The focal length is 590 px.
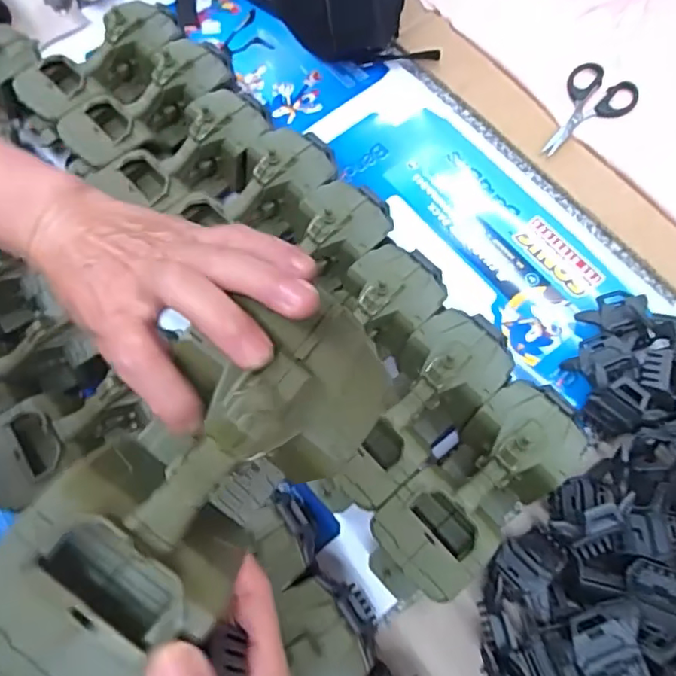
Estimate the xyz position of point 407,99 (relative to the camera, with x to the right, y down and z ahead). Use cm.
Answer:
(7.6, -25.9, 64.5)

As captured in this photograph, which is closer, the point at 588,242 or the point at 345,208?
the point at 345,208

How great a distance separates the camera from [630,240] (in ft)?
1.888

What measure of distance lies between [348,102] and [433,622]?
0.517m

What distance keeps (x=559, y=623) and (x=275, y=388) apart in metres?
0.344

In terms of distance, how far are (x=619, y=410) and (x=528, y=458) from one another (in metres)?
0.110

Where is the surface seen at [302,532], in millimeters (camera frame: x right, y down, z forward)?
(-26, 144, 438)

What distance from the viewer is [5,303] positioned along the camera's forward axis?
565 mm

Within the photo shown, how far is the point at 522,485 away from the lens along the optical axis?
0.465 metres

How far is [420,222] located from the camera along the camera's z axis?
597 millimetres

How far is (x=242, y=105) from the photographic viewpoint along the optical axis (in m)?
0.580

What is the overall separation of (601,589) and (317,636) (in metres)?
0.211

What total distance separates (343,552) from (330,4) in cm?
51.5

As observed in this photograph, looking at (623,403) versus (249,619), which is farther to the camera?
(623,403)

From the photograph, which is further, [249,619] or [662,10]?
[662,10]

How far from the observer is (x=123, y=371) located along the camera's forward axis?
0.711 ft

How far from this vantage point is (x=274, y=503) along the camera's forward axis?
441mm

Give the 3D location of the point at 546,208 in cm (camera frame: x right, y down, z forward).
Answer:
(20.8, -12.9, 59.4)

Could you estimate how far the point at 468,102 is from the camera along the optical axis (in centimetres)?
64.1

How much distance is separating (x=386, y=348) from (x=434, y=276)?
2.90 inches

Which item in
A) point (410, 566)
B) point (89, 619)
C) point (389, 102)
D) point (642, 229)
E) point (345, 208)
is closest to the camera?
point (89, 619)

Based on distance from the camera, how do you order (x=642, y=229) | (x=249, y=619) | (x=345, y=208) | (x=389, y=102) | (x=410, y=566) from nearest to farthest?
1. (x=249, y=619)
2. (x=410, y=566)
3. (x=345, y=208)
4. (x=642, y=229)
5. (x=389, y=102)

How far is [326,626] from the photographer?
1.326 feet
